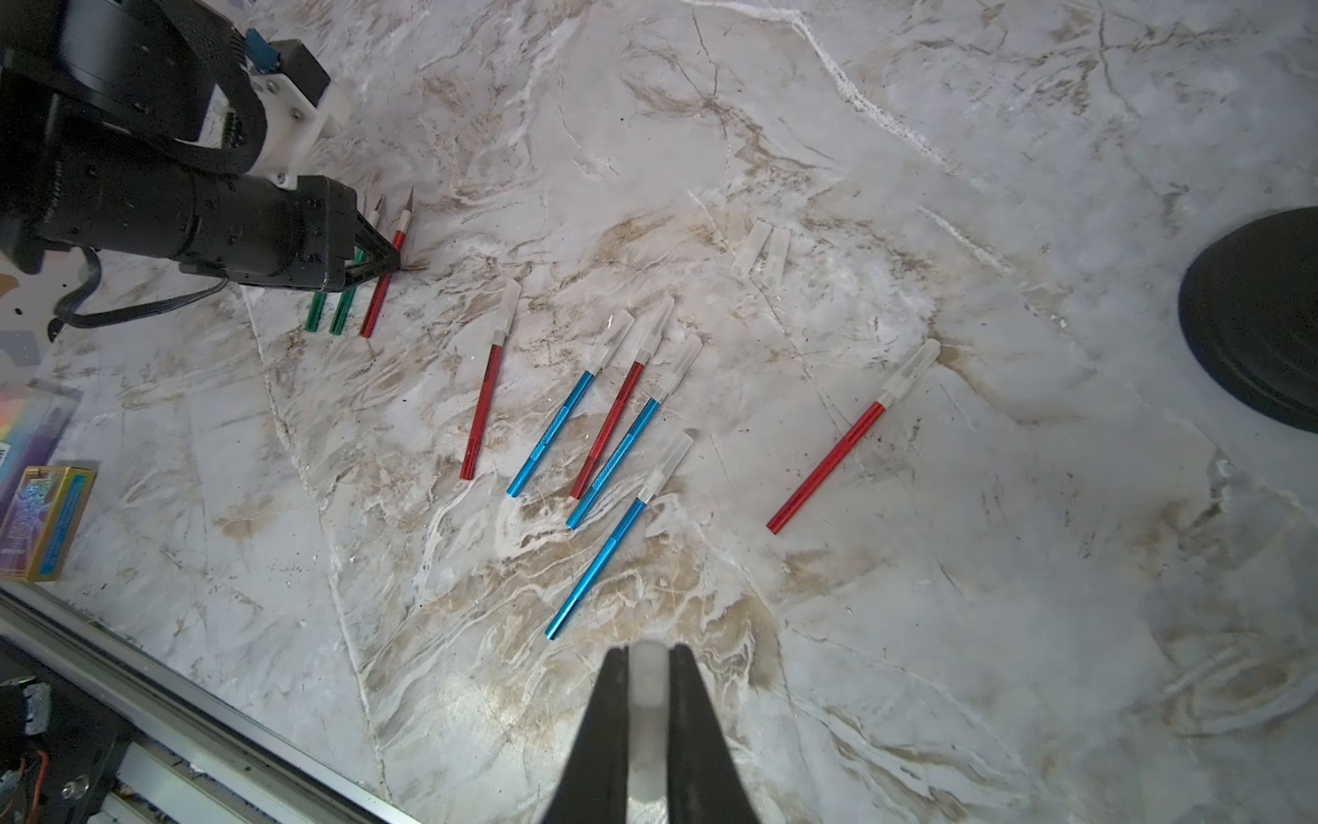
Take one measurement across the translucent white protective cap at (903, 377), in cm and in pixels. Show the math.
Real size: about 4.8 cm
Edges: (879, 403), (939, 342)
Size in the image = sqrt((939 - 879)^2 + (403 - 342)^2) = 86 px
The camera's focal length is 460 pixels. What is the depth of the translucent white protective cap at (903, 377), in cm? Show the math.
Distance from the camera = focal length * real size / size in the image = 460 * 4.8 / 86 = 25.7 cm
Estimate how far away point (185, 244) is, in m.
0.248
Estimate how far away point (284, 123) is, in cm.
31.0
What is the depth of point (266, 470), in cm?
37.2
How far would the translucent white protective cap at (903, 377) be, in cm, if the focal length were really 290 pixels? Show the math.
Distance from the camera = focal length * real size / size in the image = 290 * 4.8 / 86 = 16.2 cm
